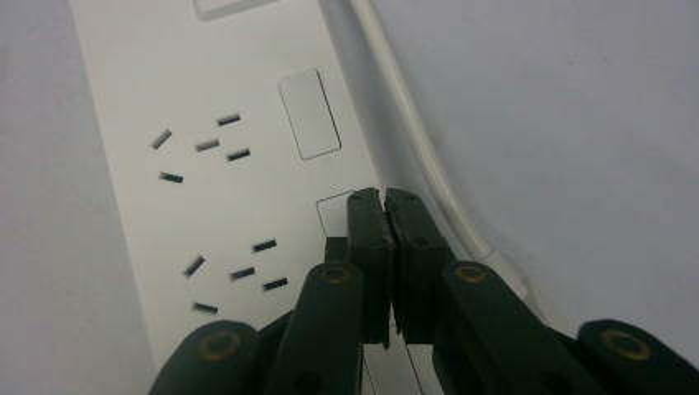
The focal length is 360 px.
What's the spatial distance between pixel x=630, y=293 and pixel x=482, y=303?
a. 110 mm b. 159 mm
a
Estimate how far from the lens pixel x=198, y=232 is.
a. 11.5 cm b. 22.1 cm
a
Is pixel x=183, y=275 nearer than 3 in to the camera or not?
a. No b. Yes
a
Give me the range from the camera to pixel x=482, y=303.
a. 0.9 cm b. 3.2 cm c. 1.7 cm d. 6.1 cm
d
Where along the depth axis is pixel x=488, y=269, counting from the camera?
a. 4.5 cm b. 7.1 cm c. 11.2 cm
b
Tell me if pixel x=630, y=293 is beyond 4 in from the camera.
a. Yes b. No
a
